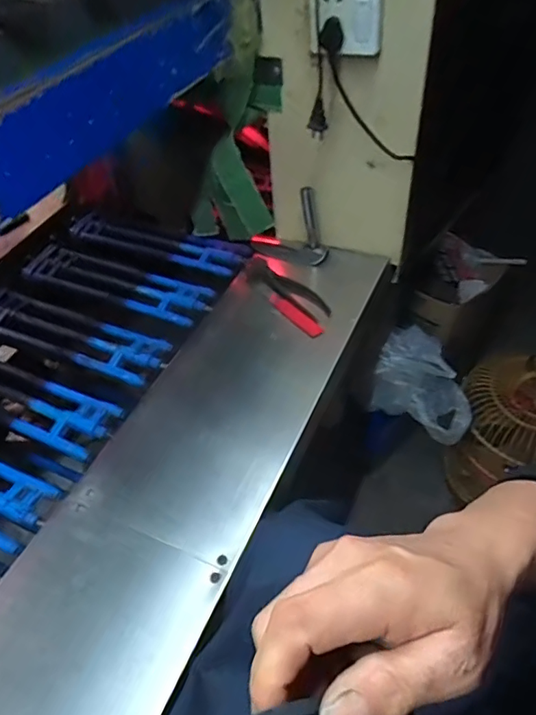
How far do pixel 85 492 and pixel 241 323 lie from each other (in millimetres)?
350

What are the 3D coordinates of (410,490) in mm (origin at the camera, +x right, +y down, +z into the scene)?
(386, 360, 1409)

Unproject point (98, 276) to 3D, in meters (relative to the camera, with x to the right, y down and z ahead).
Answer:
(-0.334, -0.159, 1.028)

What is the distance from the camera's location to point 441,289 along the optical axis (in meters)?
1.78

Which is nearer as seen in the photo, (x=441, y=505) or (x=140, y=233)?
(x=140, y=233)

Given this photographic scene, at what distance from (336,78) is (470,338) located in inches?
34.69

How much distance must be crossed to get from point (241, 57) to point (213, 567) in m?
0.65

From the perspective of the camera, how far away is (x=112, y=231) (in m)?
1.13

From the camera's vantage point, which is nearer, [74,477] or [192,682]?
[192,682]

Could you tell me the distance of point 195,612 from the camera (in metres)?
0.54

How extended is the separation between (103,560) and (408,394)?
78.6 centimetres

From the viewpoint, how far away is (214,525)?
606 millimetres

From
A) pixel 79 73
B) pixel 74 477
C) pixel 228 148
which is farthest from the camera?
pixel 74 477

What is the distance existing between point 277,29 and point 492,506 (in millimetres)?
774

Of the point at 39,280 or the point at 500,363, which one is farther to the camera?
the point at 500,363

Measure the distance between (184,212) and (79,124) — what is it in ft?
1.84

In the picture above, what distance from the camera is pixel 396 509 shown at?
4.501 ft

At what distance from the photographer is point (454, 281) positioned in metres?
1.73

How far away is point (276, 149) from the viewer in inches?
32.76

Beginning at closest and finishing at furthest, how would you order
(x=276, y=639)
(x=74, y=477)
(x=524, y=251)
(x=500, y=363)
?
1. (x=276, y=639)
2. (x=74, y=477)
3. (x=500, y=363)
4. (x=524, y=251)

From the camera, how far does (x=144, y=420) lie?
0.74 meters

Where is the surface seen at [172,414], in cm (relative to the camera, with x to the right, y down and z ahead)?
(-13.7, 8.1, 74.8)

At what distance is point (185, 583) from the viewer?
56.2 centimetres
